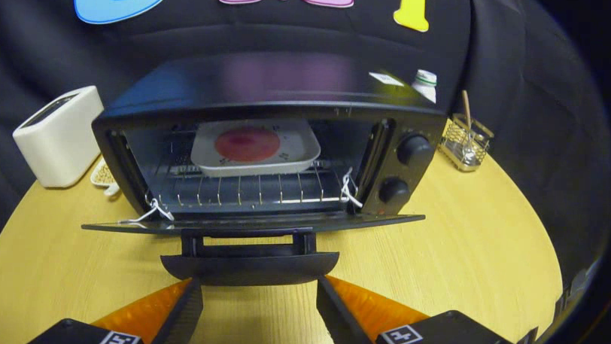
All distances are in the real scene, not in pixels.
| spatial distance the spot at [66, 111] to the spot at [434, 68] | 1055mm |
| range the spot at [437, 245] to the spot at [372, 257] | 107mm |
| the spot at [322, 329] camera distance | 198mm |
